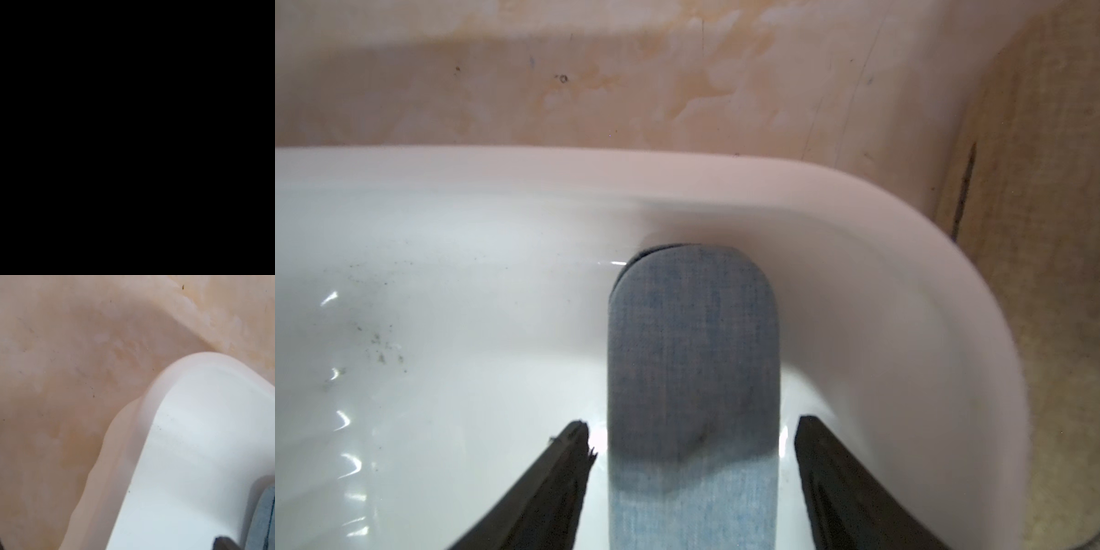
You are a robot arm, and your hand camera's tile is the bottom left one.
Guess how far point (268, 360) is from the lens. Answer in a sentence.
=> Its depth is about 284 mm.
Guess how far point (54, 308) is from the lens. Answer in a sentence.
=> Its depth is about 171 mm.
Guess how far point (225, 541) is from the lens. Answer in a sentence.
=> Its depth is about 95 mm.
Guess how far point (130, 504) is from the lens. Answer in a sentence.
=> Its depth is about 179 mm.
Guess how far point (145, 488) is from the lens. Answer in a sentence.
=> Its depth is about 187 mm.
